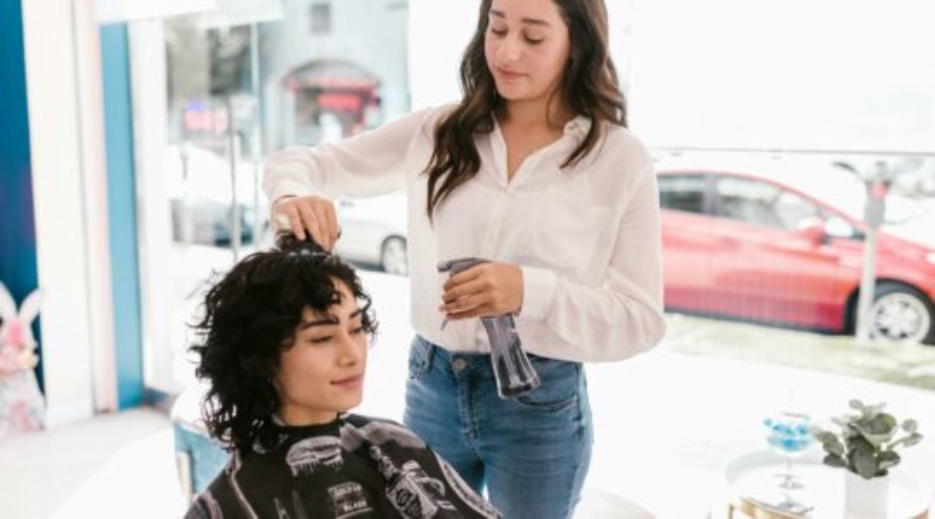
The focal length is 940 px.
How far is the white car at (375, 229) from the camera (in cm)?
314.6
